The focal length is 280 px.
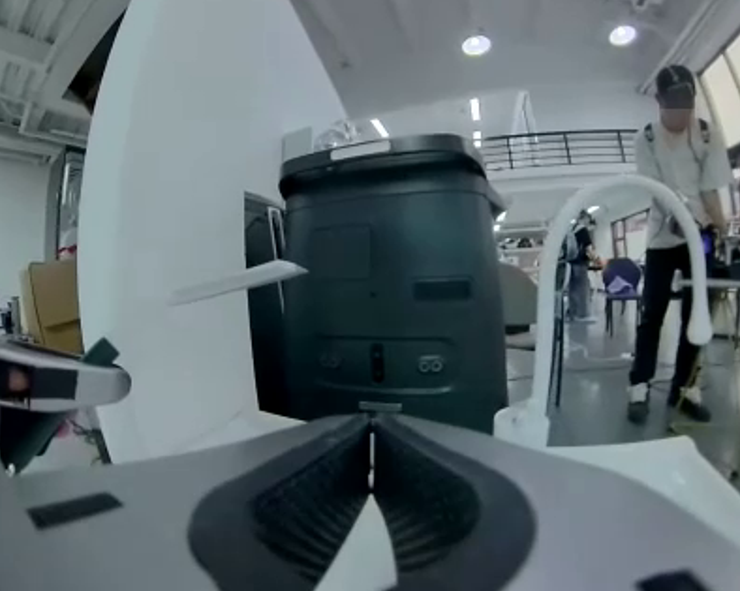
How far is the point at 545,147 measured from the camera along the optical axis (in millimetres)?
4378

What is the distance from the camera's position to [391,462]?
9.5 centimetres

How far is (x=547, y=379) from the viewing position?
0.24m

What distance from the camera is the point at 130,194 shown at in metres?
0.30

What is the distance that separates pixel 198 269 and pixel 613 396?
6.663 feet

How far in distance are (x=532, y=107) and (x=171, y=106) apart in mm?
6004

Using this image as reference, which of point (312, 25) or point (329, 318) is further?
point (312, 25)

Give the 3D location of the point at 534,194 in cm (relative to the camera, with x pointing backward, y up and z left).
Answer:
(-443.5, 177.9, -293.9)

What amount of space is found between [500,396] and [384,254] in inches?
16.18

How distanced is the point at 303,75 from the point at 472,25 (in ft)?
11.78

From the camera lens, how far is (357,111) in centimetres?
523.4

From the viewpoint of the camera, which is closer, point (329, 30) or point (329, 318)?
point (329, 318)

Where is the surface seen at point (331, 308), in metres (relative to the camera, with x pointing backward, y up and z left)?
(-0.641, -0.030, 0.087)

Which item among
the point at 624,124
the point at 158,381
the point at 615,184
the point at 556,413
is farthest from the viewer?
the point at 624,124

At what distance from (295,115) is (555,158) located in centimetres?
479.4

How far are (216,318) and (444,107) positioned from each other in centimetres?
590.9

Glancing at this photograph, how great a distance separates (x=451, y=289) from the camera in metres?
0.57

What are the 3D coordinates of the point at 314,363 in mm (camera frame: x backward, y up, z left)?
(-669, -163, 132)

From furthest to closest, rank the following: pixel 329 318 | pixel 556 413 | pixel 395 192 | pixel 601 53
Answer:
pixel 601 53
pixel 556 413
pixel 329 318
pixel 395 192

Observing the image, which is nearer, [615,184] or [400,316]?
[615,184]

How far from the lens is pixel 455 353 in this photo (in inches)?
22.65

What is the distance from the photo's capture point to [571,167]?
4.16m

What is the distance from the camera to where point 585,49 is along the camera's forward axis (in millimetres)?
3120
